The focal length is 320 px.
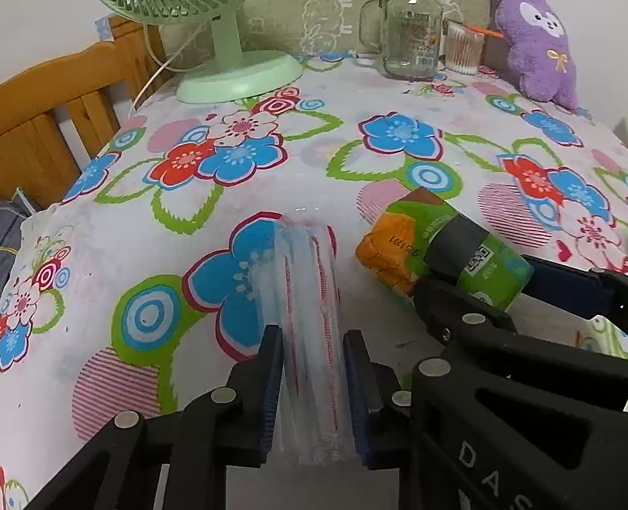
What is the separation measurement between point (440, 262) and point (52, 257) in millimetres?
261

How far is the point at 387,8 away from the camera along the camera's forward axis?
0.290 metres

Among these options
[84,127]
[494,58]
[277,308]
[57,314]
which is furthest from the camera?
[84,127]

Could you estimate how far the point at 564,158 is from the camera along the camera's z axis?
0.239m

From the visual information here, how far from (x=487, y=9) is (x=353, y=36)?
246mm

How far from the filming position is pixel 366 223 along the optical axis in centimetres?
18.9

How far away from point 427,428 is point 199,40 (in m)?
0.573

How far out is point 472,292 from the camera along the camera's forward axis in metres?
0.115

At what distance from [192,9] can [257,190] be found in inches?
8.38

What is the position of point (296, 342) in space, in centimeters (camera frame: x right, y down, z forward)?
(-0.6, 3.1, 11.1)

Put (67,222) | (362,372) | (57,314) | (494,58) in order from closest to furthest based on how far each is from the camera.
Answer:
(362,372), (57,314), (67,222), (494,58)

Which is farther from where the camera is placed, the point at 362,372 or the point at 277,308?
the point at 277,308

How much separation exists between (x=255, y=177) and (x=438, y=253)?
0.491 ft

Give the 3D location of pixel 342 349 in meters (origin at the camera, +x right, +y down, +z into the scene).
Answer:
(0.010, 0.033, 0.109)

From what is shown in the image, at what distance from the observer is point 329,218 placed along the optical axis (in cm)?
19.4

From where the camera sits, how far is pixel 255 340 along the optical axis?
0.144 m

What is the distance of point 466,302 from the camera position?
0.320 feet

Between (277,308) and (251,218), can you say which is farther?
(251,218)

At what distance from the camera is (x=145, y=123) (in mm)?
319

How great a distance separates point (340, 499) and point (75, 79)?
67.7 centimetres

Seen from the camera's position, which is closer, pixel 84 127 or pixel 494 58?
pixel 494 58

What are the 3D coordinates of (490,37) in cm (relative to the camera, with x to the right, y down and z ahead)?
(29.9, -36.6, 38.3)

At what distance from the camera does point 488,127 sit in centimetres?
27.1
